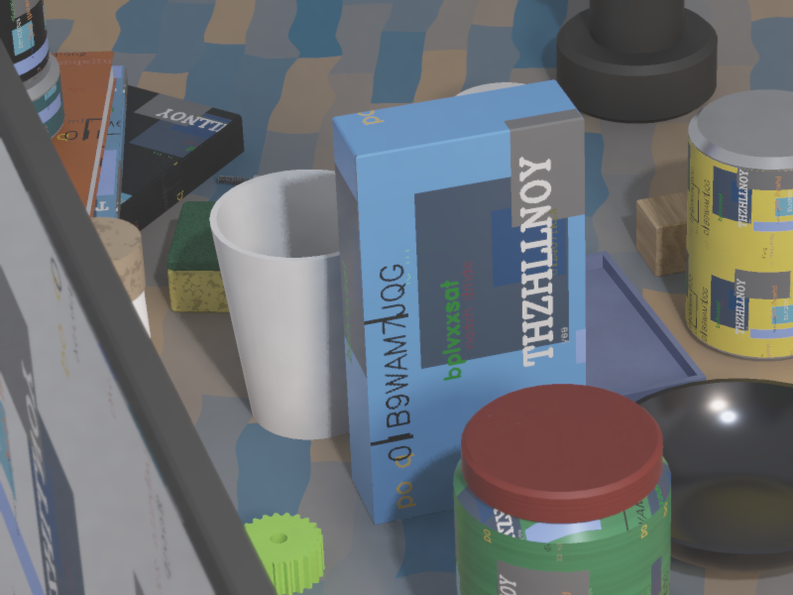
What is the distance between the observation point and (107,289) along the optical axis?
641 millimetres

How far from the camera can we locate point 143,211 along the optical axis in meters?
1.550

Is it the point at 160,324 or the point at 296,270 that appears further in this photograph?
the point at 160,324

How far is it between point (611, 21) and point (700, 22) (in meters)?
0.061

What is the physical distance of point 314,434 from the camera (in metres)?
1.383

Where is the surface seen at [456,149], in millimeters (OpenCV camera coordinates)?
(25, -61, 1240)

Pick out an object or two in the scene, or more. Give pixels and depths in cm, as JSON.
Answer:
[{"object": "gear", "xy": [288, 550], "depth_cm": 128.3}, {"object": "jar", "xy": [562, 496], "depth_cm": 113.7}]

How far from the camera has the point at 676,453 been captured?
1.344 metres

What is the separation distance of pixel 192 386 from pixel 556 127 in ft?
0.872

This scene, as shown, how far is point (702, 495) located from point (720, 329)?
0.118 m

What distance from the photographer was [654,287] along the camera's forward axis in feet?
4.878

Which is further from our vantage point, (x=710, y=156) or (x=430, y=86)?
(x=430, y=86)

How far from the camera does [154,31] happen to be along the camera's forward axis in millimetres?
1748

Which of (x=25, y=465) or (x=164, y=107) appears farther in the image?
(x=164, y=107)

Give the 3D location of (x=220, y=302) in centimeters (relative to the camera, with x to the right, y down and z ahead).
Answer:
(-8.6, 0.3, 147.6)

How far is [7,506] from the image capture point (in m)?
0.857

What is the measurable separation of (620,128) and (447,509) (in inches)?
14.22

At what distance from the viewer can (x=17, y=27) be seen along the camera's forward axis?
148.9 centimetres
